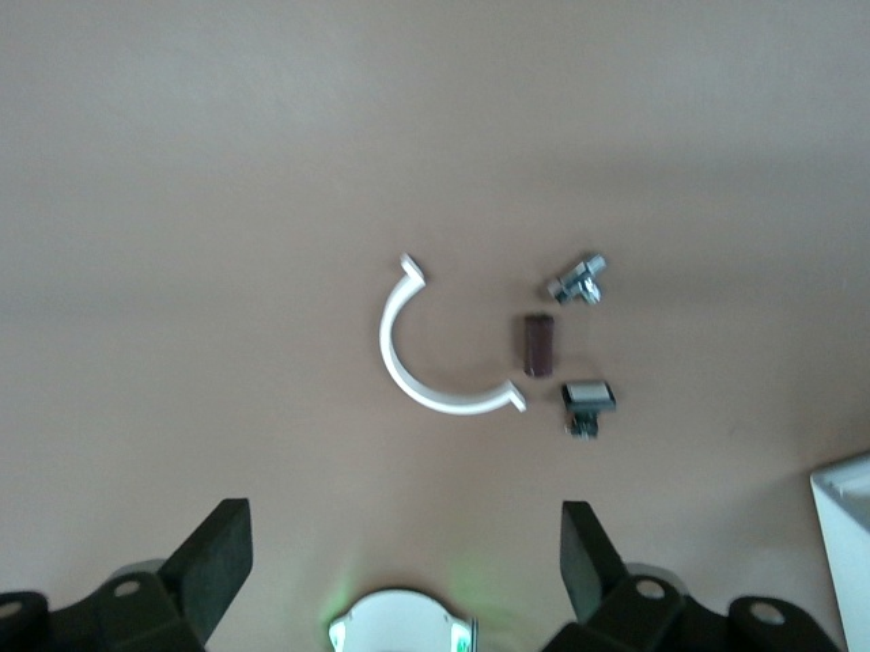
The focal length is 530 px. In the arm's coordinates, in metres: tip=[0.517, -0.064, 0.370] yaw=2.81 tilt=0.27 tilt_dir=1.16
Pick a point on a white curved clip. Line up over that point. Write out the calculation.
White curved clip: at (451, 404)
Spot straight below the gripper: (435, 261)
Gap right in the picture ≈ 0.015 m
Gap up in the picture ≈ -0.154 m
Picture right, in the arm's axes = (cos(yaw), sin(yaw)) = (cos(2.81), sin(2.81)) = (-0.946, 0.326)
Picture up, in the arm's axes = (-sin(yaw), cos(yaw)) = (-0.326, -0.946)
Move = gap right × picture right + gap up × picture up = 0.015 × (-0.946, 0.326) + (-0.154) × (-0.326, -0.946) = (0.036, 0.151) m
New position = tip + move = (0.517, -0.064) + (0.036, 0.151) = (0.553, 0.087) m
Distance to move = √(0.036² + 0.151²) = 0.155 m
Lined up to begin with (within 0.02 m)? 0.155 ≥ 0.02, so no
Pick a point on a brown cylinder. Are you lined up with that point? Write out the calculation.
Brown cylinder: at (538, 325)
Spot straight below the gripper: (435, 261)
Gap right in the picture ≈ 0.101 m
Gap up in the picture ≈ -0.062 m
Picture right, in the arm's axes = (cos(yaw), sin(yaw)) = (cos(2.81), sin(2.81)) = (-0.946, 0.326)
Picture up, in the arm's axes = (-sin(yaw), cos(yaw)) = (-0.326, -0.946)
Move = gap right × picture right + gap up × picture up = 0.101 × (-0.946, 0.326) + (-0.062) × (-0.326, -0.946) = (-0.075, 0.092) m
New position = tip + move = (0.517, -0.064) + (-0.075, 0.092) = (0.442, 0.028) m
Distance to move = √((-0.075)² + 0.092²) = 0.119 m
Lined up (within 0.02 m)? 0.119 ≥ 0.02, so no
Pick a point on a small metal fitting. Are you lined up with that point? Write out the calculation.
Small metal fitting: at (575, 284)
Spot straight below the gripper: (435, 261)
Gap right in the picture ≈ 0.134 m
Gap up in the picture ≈ -0.021 m
Picture right, in the arm's axes = (cos(yaw), sin(yaw)) = (cos(2.81), sin(2.81)) = (-0.946, 0.326)
Picture up, in the arm's axes = (-sin(yaw), cos(yaw)) = (-0.326, -0.946)
Move = gap right × picture right + gap up × picture up = 0.134 × (-0.946, 0.326) + (-0.021) × (-0.326, -0.946) = (-0.120, 0.064) m
New position = tip + move = (0.517, -0.064) + (-0.120, 0.064) = (0.397, 0.000) m
Distance to move = √((-0.120)² + 0.064²) = 0.136 m
Lined up (within 0.02 m)? 0.136 ≥ 0.02, so no
